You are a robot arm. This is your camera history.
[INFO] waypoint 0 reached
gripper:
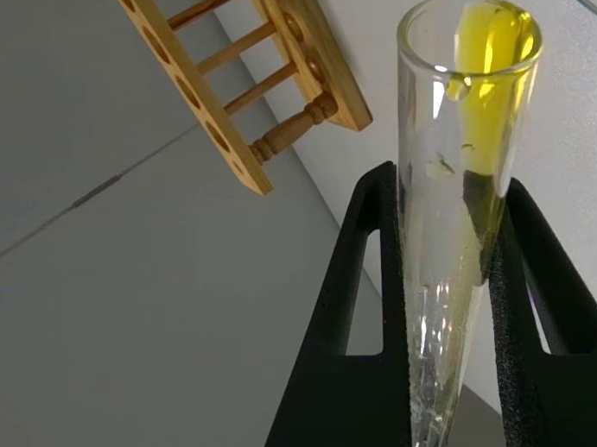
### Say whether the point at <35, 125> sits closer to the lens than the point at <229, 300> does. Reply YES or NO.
YES

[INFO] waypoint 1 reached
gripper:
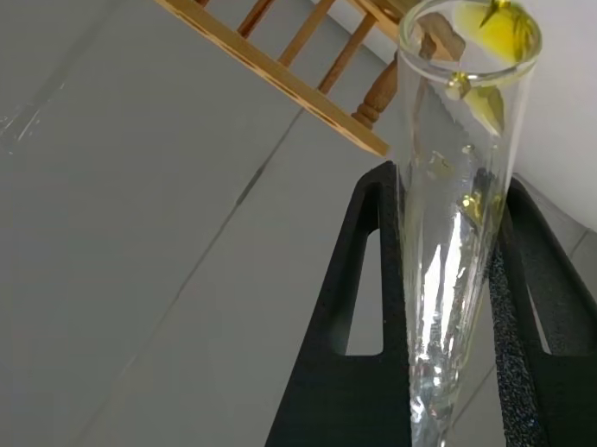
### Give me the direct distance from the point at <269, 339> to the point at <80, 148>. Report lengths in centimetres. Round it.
27 centimetres

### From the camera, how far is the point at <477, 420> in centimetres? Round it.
75 centimetres

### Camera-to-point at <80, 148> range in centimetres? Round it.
51 centimetres

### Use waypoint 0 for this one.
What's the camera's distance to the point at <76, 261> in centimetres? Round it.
55 centimetres

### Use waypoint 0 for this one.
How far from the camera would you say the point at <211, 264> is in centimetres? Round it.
61 centimetres

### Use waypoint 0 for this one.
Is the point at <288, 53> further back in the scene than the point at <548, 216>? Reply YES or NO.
YES

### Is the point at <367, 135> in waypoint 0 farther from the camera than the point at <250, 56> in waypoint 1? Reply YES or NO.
YES

